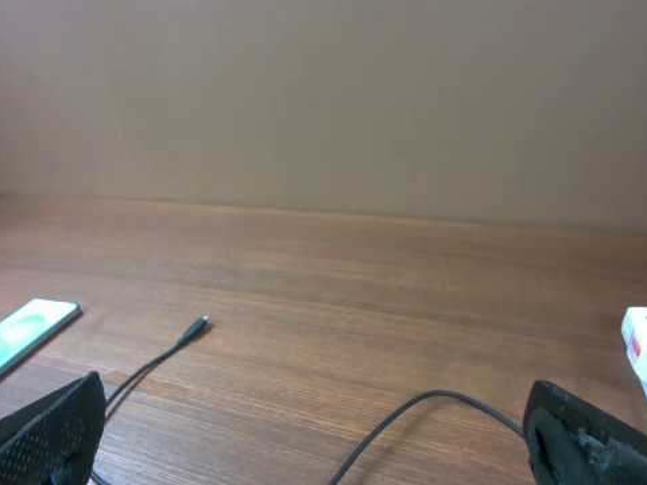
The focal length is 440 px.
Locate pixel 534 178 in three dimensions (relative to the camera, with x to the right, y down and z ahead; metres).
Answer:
(0.269, -0.082, 0.562)

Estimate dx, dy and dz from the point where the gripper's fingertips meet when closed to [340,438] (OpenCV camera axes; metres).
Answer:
(0.014, 0.104, 0.214)

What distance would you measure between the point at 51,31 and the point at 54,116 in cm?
14.2

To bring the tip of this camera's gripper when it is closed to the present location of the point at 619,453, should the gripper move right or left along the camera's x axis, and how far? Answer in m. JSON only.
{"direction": "right", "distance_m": 0.048}

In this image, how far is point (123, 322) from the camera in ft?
1.467

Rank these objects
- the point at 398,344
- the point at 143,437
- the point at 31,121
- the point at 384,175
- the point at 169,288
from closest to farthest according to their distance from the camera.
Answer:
the point at 143,437 < the point at 398,344 < the point at 169,288 < the point at 384,175 < the point at 31,121

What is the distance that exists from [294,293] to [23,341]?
0.888ft

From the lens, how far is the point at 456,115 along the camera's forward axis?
55.5cm

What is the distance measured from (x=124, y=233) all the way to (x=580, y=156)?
0.627m

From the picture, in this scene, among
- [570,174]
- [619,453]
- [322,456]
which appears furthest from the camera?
[570,174]

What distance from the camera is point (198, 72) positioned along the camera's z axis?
631 mm

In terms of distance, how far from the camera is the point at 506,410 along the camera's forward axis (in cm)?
32.3

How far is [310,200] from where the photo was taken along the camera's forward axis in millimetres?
673

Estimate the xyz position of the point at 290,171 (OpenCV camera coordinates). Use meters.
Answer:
(-0.050, -0.107, 0.661)

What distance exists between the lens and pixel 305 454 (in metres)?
0.300

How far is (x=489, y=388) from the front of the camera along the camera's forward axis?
34.2 cm

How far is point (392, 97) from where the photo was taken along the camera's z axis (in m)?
0.568

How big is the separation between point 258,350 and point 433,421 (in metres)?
0.164

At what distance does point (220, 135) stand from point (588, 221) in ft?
1.735

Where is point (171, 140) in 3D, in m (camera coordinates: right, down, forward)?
(-0.245, -0.164, 0.699)

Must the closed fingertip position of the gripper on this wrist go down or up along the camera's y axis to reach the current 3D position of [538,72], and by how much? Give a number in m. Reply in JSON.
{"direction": "up", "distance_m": 0.232}

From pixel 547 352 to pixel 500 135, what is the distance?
0.290 m

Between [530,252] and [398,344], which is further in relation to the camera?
[530,252]

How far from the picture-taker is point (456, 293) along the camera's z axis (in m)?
0.460

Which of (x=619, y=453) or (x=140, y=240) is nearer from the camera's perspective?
(x=619, y=453)

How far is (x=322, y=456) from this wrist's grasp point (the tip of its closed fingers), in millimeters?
232
